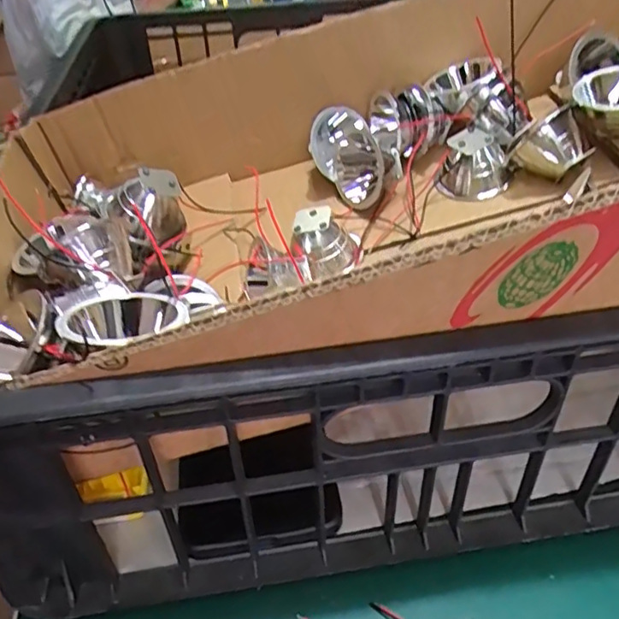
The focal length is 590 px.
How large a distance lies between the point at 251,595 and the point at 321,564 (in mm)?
34

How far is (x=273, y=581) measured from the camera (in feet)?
0.90

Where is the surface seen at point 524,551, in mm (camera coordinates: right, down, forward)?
(102, 115, 281)

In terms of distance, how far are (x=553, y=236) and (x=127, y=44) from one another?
1.775 ft

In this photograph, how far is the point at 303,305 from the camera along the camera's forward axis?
0.608 feet

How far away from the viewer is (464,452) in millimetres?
249

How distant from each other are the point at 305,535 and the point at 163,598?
0.07 meters

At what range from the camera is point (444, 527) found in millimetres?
286

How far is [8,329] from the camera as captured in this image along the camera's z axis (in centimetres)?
23.6

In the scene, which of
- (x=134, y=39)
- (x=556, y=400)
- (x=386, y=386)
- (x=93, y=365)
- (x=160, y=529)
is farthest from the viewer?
(x=134, y=39)

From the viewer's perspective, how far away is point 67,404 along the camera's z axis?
7.48 inches

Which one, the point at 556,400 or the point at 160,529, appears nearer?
the point at 556,400

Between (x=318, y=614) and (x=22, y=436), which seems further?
(x=318, y=614)

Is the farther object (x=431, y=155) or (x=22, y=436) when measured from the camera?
(x=431, y=155)

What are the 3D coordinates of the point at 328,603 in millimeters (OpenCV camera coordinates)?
(9, 133, 269)

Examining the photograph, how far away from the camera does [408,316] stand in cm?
20.0

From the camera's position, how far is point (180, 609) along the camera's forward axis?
0.27 meters

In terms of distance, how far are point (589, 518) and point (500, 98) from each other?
22.2 cm

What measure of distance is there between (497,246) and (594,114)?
0.592 feet

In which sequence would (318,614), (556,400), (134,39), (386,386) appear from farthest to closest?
(134,39) > (318,614) > (556,400) > (386,386)

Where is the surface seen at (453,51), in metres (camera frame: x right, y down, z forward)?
(0.088, -0.157, 0.361)

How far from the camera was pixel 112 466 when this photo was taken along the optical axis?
24.8cm
